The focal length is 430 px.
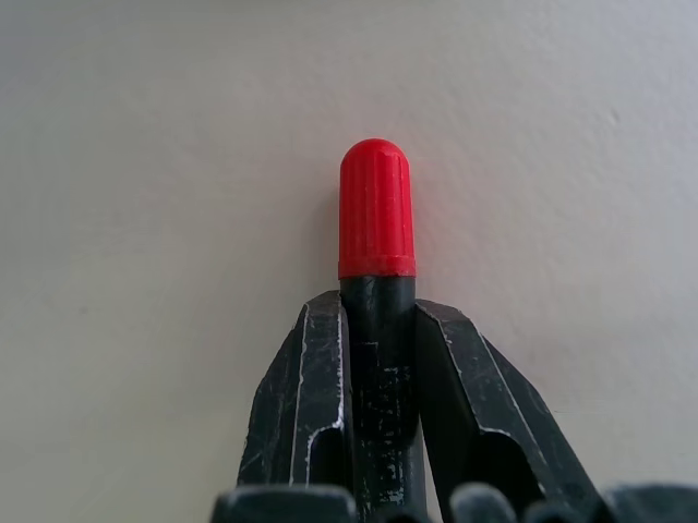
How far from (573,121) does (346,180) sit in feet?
0.211

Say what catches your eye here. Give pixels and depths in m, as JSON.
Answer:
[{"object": "red marker", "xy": [376, 223], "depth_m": 0.092}]

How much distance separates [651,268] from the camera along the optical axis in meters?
0.107

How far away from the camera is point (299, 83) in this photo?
11.6 centimetres

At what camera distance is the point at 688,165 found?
0.366 ft

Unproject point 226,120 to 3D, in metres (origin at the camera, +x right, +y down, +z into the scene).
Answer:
(-0.032, -0.038, 0.116)

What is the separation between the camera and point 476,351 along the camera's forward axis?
0.072 meters

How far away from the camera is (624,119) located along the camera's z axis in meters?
0.113

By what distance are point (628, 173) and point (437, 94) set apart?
5.4 centimetres

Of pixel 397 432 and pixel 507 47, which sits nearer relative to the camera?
pixel 397 432

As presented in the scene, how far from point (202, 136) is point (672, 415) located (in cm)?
13.7

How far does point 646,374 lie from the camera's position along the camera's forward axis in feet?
0.336

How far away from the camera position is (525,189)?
0.109m

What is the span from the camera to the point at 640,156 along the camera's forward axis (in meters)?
0.111

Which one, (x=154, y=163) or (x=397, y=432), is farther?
(x=154, y=163)

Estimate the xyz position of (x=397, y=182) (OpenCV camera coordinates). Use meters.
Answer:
(0.012, -0.017, 0.096)

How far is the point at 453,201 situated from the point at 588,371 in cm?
5.2
